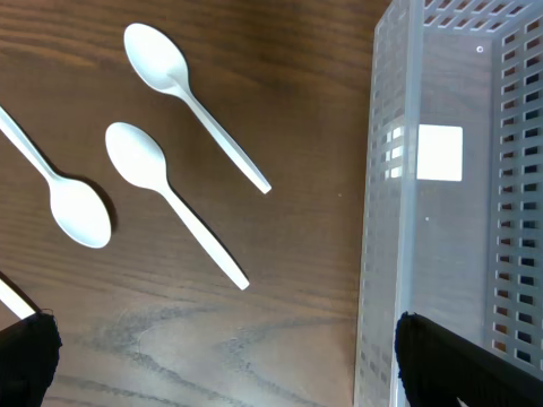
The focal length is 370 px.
If only the right half of the picture were blacked out, would the white spoon seen at (76,202) be mostly blacked out too? no
Would a gripper entering from the left border of the photo reach the white spoon seen at (76,202) sooner than one entering from the right border? yes
